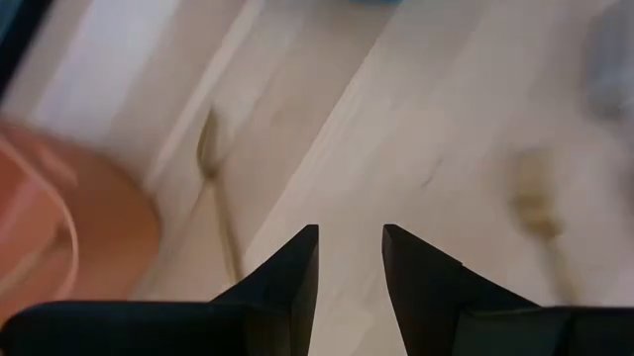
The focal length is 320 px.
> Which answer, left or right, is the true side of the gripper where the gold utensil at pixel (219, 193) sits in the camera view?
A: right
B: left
B: left
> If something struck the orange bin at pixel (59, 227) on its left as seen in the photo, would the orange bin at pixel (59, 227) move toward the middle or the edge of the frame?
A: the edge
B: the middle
B: the middle
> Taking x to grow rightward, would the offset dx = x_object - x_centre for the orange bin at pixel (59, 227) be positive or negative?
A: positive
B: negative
B: negative
